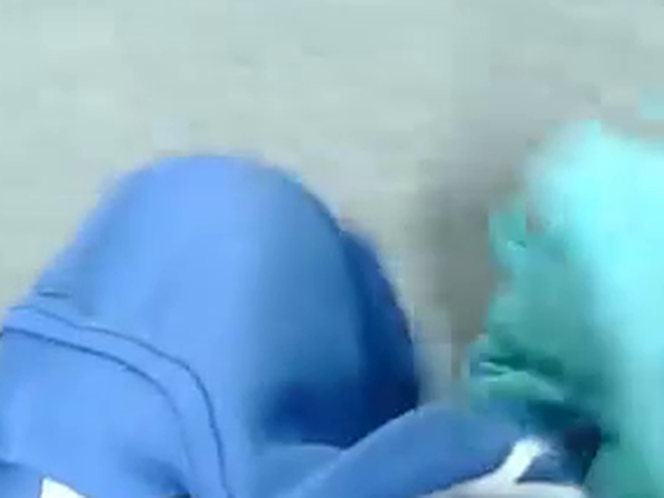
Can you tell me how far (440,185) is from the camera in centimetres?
35.0

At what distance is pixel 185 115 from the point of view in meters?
0.39

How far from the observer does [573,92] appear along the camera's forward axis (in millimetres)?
350

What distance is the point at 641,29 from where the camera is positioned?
0.35 meters

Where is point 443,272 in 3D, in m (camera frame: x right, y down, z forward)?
(0.035, 0.008, 0.337)

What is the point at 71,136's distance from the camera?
40.4 cm

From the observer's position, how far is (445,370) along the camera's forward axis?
0.32 meters

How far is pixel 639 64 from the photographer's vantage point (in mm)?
347

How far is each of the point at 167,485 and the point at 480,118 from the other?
24.6cm

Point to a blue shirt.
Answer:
[234,417]

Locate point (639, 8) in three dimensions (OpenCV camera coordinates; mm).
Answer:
(99, -77, 355)

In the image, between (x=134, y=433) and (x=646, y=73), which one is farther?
(x=646, y=73)

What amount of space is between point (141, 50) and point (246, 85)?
49 millimetres

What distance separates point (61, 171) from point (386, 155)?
0.13m

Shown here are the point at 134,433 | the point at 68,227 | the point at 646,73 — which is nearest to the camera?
the point at 134,433

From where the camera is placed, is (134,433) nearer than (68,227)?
Yes

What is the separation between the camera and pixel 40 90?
1.368 ft
